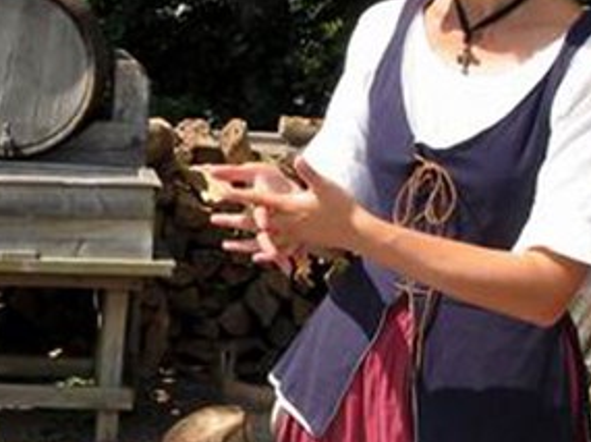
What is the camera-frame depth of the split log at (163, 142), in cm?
677.3
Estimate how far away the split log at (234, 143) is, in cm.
698.4
